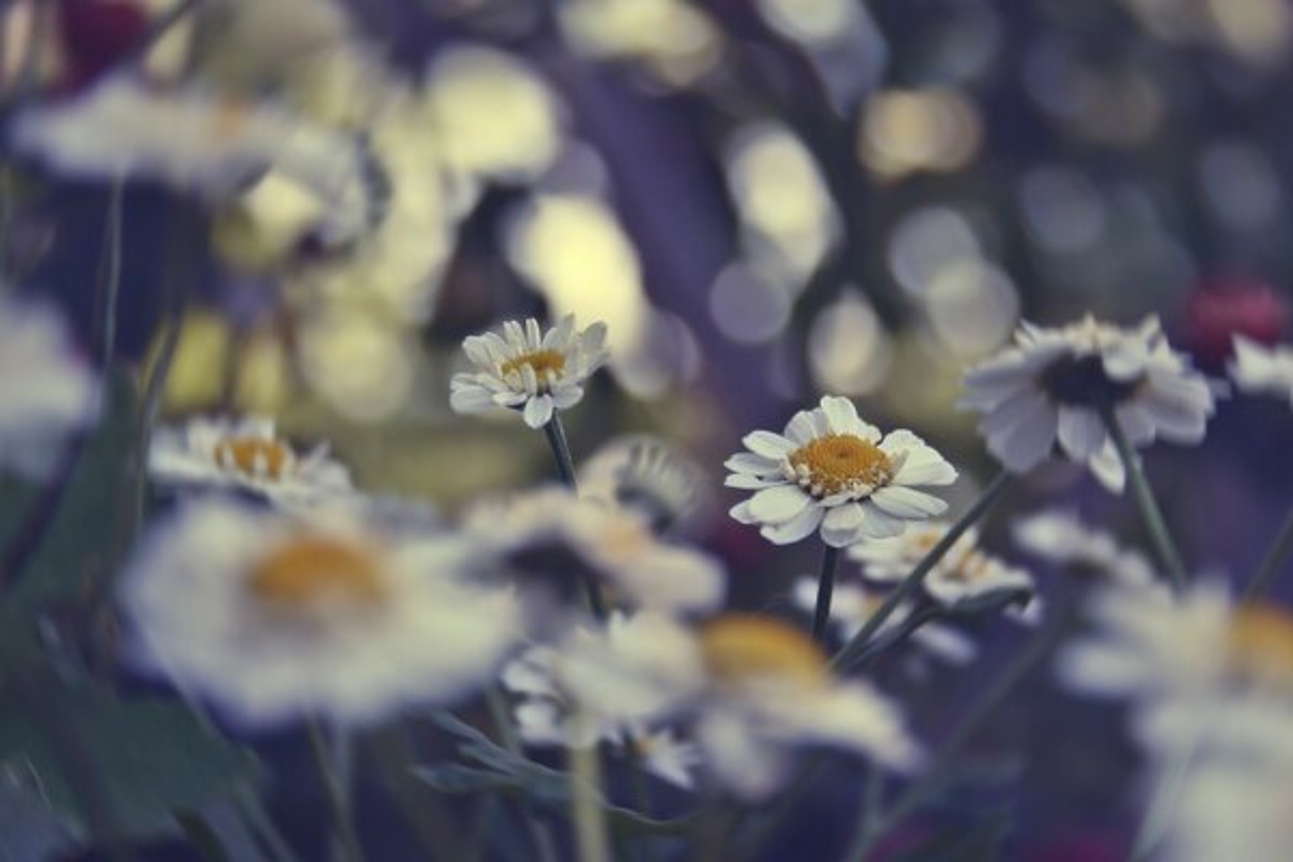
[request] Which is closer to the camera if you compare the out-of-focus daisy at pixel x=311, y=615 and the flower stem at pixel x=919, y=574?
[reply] out-of-focus daisy
